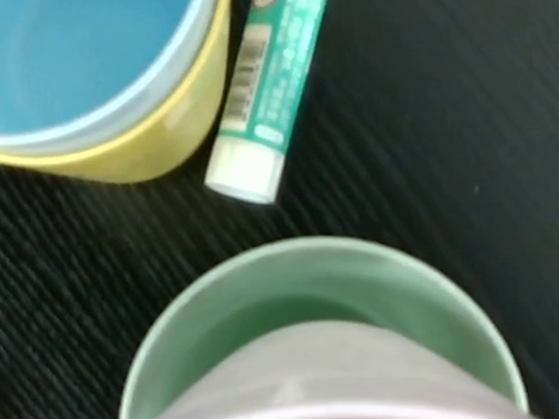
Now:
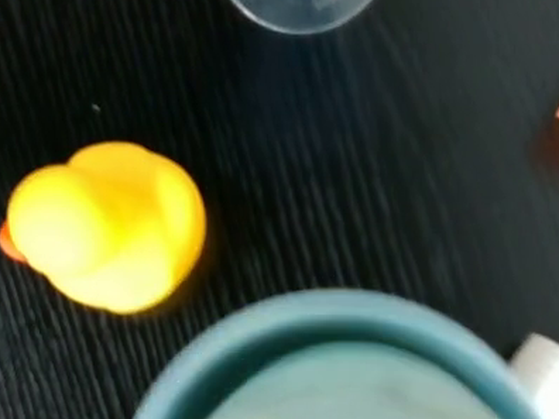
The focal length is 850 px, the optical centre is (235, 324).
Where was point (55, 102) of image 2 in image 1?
out of view
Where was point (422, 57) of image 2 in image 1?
out of view
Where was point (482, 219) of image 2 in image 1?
out of view
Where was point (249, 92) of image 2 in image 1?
out of view
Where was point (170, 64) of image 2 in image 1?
out of view
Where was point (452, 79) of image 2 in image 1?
out of view
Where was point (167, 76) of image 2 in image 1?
out of view
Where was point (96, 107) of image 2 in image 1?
out of view
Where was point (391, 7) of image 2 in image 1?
out of view
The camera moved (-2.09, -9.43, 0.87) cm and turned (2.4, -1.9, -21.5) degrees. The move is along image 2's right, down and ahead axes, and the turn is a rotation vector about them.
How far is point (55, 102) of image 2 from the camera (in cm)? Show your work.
In image 1: out of view, so can't triangulate
Estimated depth ≈ 26.1 cm
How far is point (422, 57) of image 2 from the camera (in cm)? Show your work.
In image 1: out of view, so can't triangulate
Estimated depth ≈ 25.2 cm
